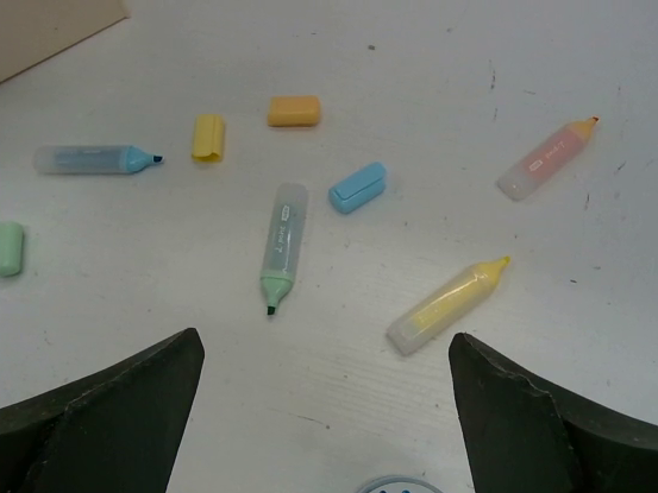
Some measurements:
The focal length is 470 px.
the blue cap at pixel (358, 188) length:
4.8 cm
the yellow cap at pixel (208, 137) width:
2.3 cm
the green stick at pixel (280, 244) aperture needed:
2.5 cm
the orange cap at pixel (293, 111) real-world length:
4.2 cm
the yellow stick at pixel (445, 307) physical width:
2.5 cm
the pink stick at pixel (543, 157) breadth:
2.4 cm
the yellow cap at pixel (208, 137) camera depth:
36.8 cm
